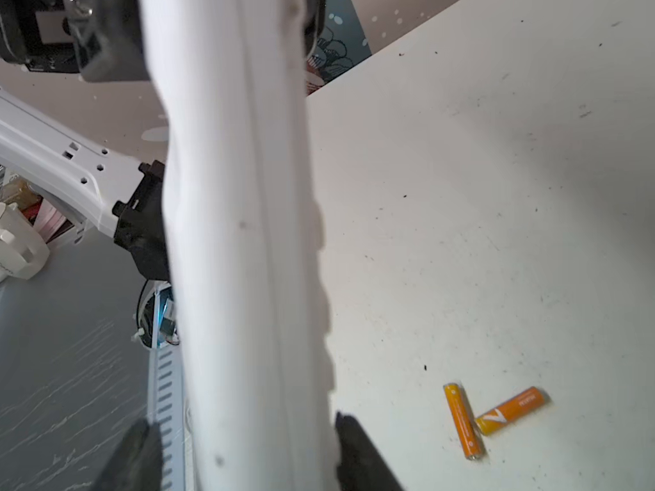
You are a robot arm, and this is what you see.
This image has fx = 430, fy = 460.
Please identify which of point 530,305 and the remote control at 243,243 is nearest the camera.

The remote control at 243,243.

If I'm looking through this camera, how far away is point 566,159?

410 millimeters.

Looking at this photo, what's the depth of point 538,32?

515 millimeters.

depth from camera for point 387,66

595 millimeters.

